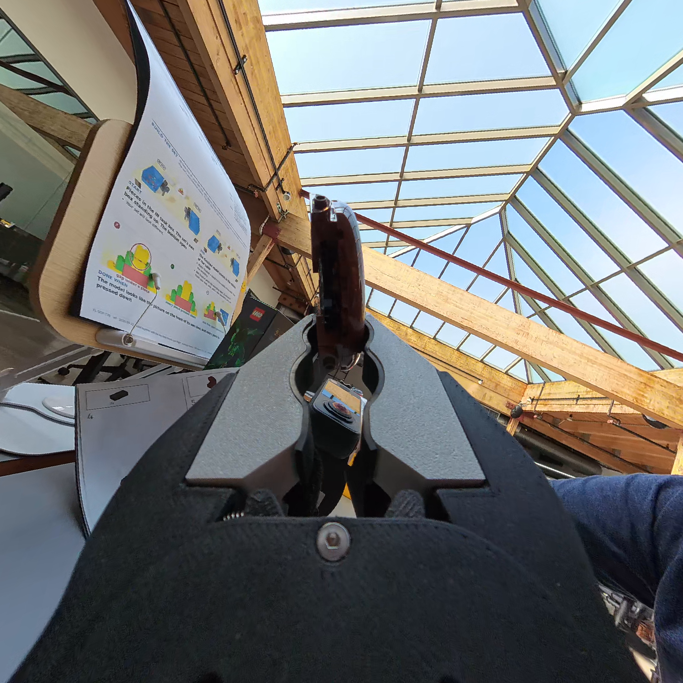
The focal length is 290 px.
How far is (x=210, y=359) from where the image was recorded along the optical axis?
0.44m

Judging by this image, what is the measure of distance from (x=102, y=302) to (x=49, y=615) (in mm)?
234

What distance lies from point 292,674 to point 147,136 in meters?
0.43

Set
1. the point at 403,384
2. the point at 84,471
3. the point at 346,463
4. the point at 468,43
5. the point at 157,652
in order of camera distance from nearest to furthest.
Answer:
the point at 157,652
the point at 403,384
the point at 346,463
the point at 84,471
the point at 468,43

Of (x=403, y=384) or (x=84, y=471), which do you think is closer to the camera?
(x=403, y=384)

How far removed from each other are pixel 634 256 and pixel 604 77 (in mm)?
2730

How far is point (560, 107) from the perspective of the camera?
425.2 cm

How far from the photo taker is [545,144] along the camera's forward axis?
487.6 centimetres

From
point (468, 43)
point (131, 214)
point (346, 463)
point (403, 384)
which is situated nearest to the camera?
point (403, 384)

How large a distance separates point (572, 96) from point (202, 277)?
19.728ft

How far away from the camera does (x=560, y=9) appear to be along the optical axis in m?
3.08

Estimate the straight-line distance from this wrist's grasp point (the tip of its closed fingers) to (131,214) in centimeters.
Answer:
29.6

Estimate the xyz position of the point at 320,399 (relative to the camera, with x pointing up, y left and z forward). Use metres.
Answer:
(-0.042, 0.015, 0.208)

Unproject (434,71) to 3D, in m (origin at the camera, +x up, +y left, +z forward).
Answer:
(3.549, -1.219, 3.769)

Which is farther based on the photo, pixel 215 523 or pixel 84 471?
pixel 84 471

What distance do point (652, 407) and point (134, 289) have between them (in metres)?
6.30

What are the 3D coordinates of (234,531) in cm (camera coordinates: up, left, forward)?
(-3.4, 1.9, 5.2)

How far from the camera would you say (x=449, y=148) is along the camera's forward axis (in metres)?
4.91

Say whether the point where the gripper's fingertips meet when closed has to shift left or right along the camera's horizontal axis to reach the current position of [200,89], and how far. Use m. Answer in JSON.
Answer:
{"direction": "left", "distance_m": 1.766}

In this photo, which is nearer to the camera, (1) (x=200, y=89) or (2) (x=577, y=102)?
(1) (x=200, y=89)

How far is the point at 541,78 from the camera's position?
3.87m

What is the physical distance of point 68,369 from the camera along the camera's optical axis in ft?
8.22

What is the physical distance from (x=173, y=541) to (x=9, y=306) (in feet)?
17.29

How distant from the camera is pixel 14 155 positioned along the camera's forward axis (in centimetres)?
286.2

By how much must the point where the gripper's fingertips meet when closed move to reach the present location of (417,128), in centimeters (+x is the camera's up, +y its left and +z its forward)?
(335.3, -120.4, 438.7)

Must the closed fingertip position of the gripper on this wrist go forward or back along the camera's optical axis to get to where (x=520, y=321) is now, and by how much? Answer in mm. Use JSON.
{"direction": "forward", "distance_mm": 4527}

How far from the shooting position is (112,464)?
0.28 metres
